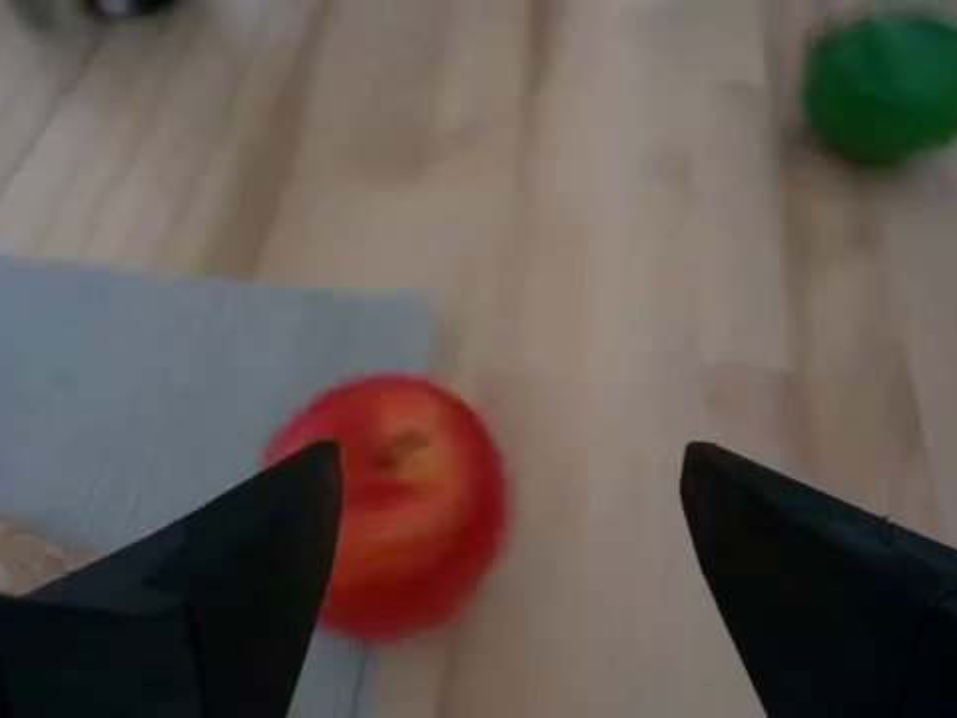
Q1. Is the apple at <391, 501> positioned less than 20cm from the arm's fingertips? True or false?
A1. true

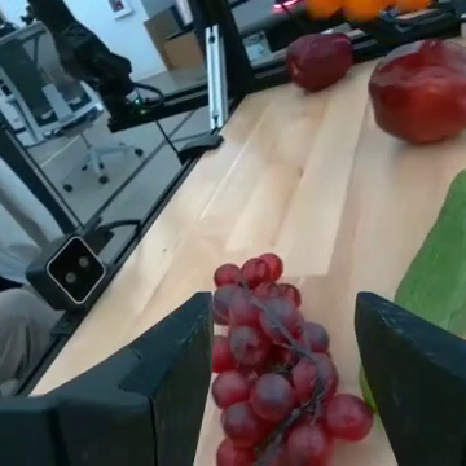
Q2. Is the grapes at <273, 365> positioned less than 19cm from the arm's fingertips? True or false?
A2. true

